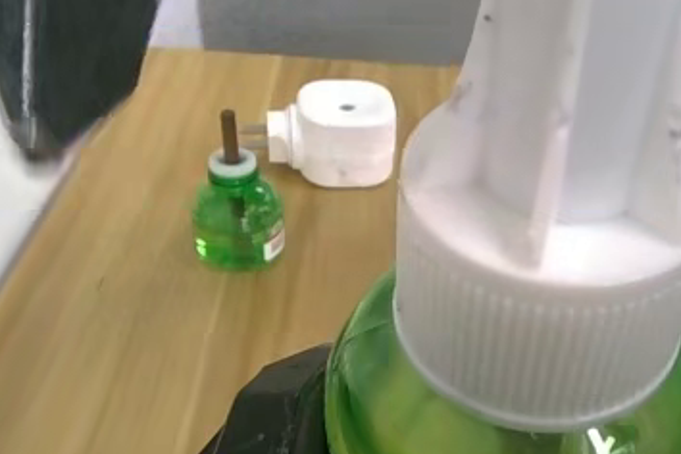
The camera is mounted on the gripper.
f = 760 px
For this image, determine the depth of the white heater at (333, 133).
Roughly 40.9 centimeters

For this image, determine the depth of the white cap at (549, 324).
Roughly 5.8 centimeters

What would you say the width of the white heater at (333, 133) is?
Roughly 7.2 centimeters

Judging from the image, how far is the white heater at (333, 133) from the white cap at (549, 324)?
Roughly 36.9 centimeters

